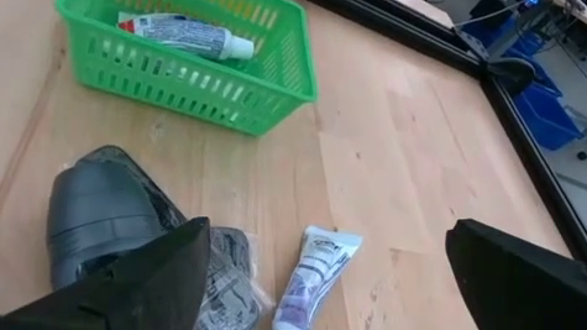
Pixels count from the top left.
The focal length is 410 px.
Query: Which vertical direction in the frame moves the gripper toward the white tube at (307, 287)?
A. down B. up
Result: A
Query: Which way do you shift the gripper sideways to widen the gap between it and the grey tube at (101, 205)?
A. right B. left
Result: A
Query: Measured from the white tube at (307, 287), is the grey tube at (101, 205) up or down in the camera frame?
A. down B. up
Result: B
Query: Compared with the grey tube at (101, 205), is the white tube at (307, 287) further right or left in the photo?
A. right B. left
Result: A
